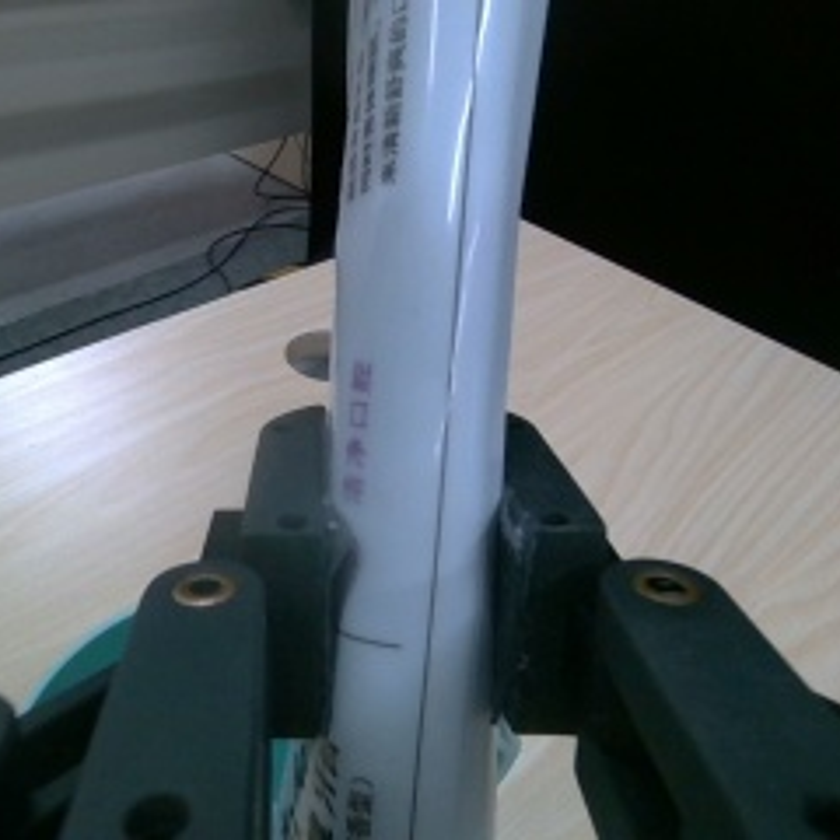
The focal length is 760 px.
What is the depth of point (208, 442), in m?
0.375
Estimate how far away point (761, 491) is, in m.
0.379
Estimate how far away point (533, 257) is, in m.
0.556
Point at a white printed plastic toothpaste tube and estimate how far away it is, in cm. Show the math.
Location: (446, 54)
Opposite edges: (335, 412), (503, 424)
Apparent size = √((503 − 335)² + (424 − 412)²) = 168 px
Real size ≈ 1.9 cm
Distance from the camera = focal length × real size ÷ apparent size = 760 × 1.9 ÷ 168 = 8.6 cm
